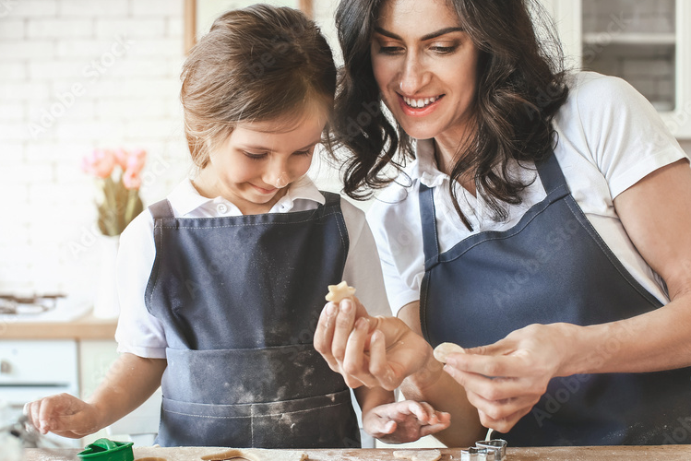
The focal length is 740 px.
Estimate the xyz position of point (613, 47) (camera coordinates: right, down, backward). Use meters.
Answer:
(0.98, -0.67, -2.75)

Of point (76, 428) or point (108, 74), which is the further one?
point (108, 74)

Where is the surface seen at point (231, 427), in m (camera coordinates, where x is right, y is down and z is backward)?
(-0.20, 0.34, -1.25)

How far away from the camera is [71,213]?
9.53ft

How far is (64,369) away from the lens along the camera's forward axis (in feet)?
7.41

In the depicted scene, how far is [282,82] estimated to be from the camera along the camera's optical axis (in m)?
1.27

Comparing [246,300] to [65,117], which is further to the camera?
[65,117]

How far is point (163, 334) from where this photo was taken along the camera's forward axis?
4.41 feet

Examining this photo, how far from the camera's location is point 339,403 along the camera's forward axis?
1343 mm

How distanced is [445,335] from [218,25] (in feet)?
2.38

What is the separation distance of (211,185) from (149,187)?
1.57 metres

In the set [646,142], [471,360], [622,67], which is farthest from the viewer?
[622,67]

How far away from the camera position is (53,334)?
7.33 feet

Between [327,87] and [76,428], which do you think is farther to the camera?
[327,87]

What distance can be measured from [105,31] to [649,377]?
2.40m

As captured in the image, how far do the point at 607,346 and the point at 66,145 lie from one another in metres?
2.40

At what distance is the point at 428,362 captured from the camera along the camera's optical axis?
124 centimetres

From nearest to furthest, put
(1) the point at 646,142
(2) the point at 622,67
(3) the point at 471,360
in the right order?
1. (3) the point at 471,360
2. (1) the point at 646,142
3. (2) the point at 622,67

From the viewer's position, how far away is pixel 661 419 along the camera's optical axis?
1.26m

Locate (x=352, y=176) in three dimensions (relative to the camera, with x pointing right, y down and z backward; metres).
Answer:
(0.02, -0.11, -1.55)

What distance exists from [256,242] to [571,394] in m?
0.62

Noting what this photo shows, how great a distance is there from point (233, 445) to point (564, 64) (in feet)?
3.35

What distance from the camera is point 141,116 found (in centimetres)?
290
